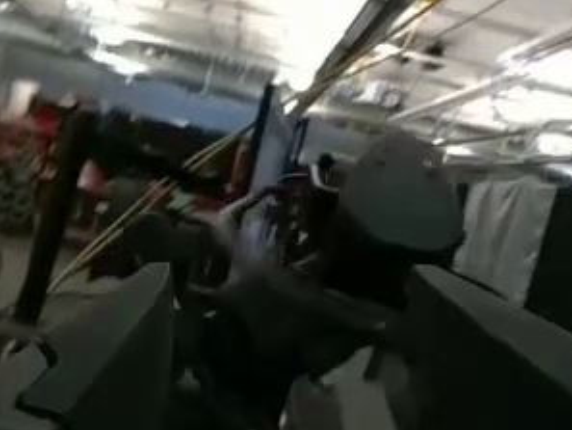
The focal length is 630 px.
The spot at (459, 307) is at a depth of 3.5 inches.
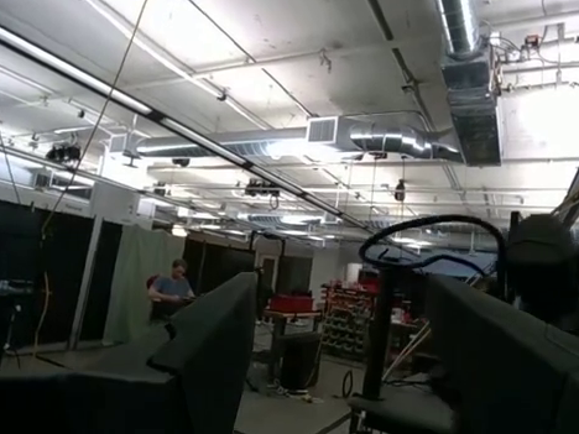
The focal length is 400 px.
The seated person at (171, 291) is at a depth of 171.4 inches.
